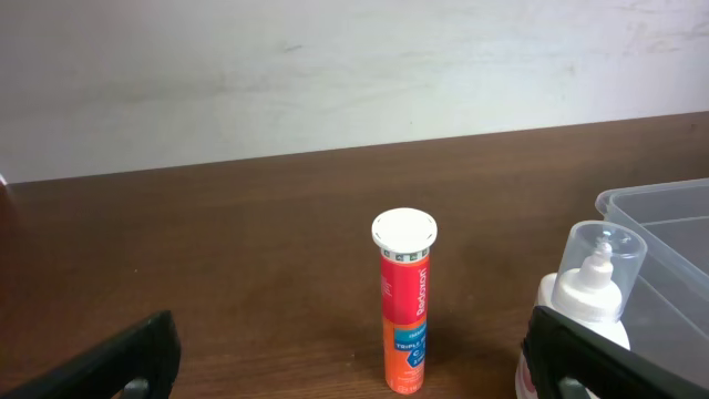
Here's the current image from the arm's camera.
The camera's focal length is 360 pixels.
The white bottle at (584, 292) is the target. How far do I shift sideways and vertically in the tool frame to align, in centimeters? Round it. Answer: Move 12 centimeters to the right and 5 centimeters down.
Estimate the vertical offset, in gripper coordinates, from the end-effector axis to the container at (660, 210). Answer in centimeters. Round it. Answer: For the arm to point straight at the container at (660, 210), its up/down shift in the gripper frame is 5 centimeters down.
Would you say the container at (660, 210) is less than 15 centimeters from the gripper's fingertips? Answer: no
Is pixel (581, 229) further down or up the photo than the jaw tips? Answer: Pixel (581, 229) is further up in the photo.
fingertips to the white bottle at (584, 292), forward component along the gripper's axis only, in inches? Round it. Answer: Something like 3 inches.
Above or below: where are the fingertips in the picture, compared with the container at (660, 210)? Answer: In the picture, the fingertips are below the container at (660, 210).
